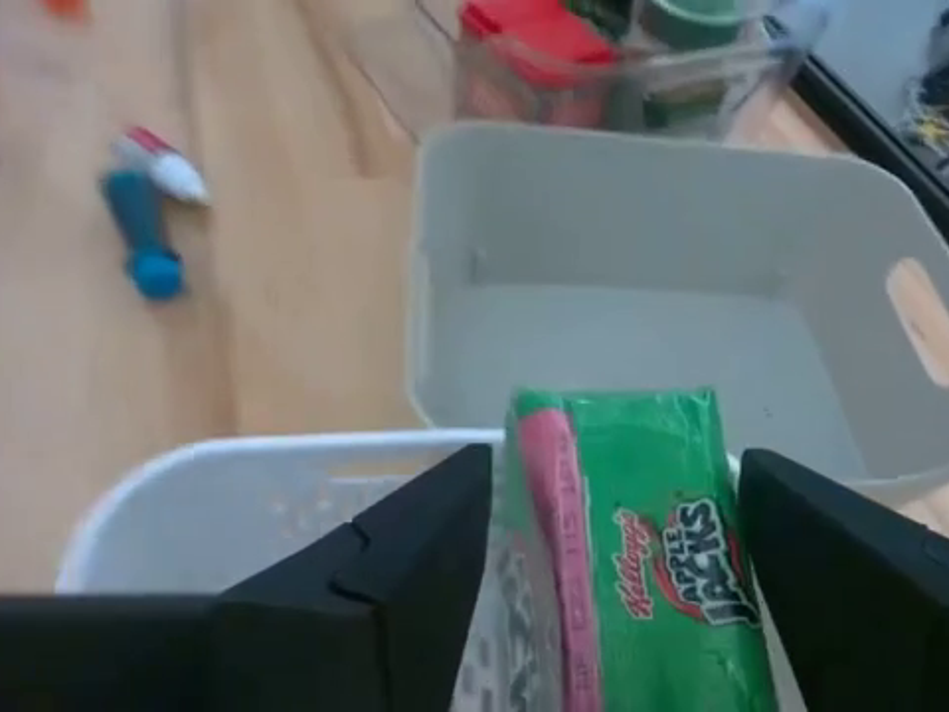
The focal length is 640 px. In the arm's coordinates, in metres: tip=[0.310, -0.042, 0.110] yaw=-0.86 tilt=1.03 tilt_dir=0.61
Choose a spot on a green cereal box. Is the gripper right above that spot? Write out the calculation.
Green cereal box: at (631, 564)
Spot straight below the gripper: (630, 468)
Gap right in the image ~ -0.002 m
Gap up in the image ~ -0.019 m
Image right, in the arm's axes = (cos(yaw), sin(yaw)) = (cos(-0.86), sin(-0.86)) = (0.652, -0.758)
Image up, in the arm's axes = (-sin(yaw), cos(yaw)) = (0.758, 0.652)
Move = gap right * image right + gap up * image up = -0.002 * (0.652, -0.758) + (-0.019) * (0.758, 0.652) = (-0.016, -0.011) m
Goal = tip + move = (0.310, -0.042) + (-0.016, -0.011) = (0.294, -0.053) m
Length of the move = sqrt((-0.016)**2 + (-0.011)**2) = 0.019 m
Lined up (within 0.02 m)? 0.019 < 0.02, so yes
